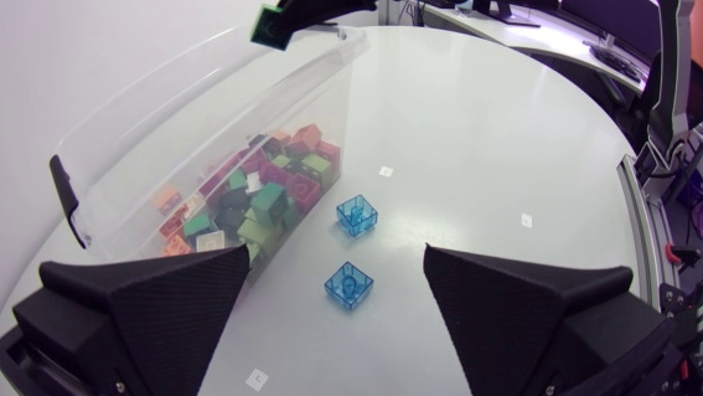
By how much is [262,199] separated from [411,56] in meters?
0.577

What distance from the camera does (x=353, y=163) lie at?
0.373 meters

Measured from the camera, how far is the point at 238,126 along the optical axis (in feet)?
0.466

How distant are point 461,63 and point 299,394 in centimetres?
71.2

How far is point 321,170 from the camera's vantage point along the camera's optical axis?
11.69 inches

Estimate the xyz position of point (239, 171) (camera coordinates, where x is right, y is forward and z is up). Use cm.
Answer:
(-7.2, 17.2, 1.6)

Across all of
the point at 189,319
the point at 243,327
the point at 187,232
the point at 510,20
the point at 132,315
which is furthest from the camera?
the point at 510,20

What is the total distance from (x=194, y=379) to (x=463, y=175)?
0.363m

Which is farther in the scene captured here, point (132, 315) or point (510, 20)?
point (510, 20)

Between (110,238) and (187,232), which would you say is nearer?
(110,238)

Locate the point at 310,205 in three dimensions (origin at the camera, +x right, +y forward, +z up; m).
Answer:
(-0.046, 0.314, -0.009)

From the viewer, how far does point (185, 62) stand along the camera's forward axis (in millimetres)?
244

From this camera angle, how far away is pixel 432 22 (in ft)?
3.717

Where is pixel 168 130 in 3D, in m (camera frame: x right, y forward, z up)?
(-0.200, 0.254, 0.071)

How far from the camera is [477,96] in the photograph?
49.4cm

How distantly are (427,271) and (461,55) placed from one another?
72.2 cm

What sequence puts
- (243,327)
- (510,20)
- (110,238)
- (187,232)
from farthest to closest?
(510,20)
(243,327)
(187,232)
(110,238)

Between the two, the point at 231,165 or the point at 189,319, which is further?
the point at 231,165

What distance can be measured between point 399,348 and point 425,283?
69 millimetres

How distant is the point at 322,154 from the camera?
0.930 ft

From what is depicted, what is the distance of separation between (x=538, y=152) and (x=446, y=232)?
0.248 m

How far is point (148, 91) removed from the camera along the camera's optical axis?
218 millimetres

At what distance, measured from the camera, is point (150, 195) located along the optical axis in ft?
0.345
